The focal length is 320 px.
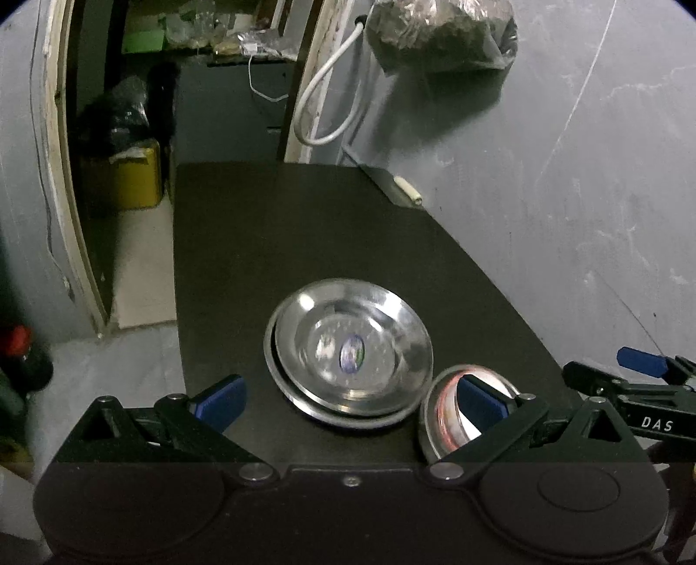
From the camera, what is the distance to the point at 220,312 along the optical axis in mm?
340

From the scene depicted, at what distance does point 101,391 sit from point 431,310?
1104mm

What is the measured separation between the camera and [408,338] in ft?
1.19

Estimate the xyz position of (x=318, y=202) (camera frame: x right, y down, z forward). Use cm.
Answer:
(-6.0, -17.2, 56.6)

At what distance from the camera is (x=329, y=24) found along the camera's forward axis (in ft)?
2.11

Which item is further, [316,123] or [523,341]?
[316,123]

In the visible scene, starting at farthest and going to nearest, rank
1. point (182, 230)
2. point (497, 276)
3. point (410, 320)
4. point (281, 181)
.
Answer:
point (281, 181) → point (497, 276) → point (182, 230) → point (410, 320)

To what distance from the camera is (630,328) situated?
32.7 cm

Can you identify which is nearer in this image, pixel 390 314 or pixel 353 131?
pixel 390 314

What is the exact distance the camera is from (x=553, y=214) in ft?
1.39

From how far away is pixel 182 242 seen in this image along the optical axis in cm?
39.9

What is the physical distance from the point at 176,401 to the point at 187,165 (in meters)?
0.61

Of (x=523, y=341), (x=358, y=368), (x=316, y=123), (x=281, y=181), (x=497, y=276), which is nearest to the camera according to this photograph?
(x=358, y=368)

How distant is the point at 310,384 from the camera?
0.28 metres

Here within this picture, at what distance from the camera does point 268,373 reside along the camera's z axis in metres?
0.31

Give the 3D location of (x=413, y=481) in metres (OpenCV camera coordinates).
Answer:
(0.012, 0.035, 0.055)

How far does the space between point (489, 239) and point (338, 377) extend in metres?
0.39

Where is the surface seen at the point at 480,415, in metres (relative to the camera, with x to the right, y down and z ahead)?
(0.051, 0.047, 0.117)

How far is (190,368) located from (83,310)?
1020mm

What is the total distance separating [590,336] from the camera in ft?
1.27

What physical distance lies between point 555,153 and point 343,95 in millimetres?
635

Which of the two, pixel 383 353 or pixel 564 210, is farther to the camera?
pixel 564 210

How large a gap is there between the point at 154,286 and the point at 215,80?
881 millimetres
